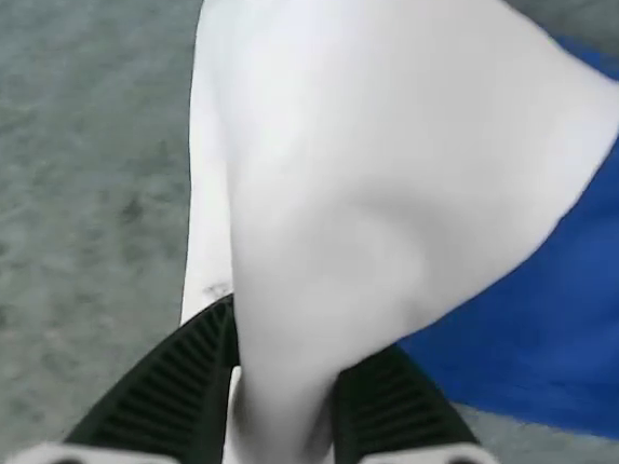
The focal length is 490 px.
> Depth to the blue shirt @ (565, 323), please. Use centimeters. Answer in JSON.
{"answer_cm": 24.6}
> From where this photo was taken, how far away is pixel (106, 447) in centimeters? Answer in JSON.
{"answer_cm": 7.6}
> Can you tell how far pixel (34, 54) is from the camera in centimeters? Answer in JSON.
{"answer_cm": 27.2}
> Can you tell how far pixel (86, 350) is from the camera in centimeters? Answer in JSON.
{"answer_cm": 27.9}
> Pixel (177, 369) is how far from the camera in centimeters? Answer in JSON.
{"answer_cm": 9.8}
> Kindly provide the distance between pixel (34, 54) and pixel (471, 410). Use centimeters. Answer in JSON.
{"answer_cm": 31.9}
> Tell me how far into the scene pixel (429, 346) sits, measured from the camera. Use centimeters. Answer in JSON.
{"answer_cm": 24.9}
